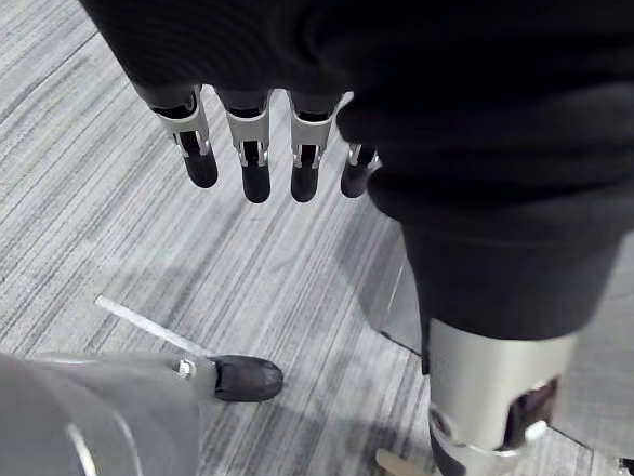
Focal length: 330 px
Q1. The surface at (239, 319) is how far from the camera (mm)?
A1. 528

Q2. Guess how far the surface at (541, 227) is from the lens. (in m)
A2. 0.061

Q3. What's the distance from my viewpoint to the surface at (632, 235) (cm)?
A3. 21.9

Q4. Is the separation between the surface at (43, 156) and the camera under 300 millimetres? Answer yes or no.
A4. No.

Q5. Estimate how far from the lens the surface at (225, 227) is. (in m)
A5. 0.580

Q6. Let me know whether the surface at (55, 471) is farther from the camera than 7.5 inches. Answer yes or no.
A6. No.

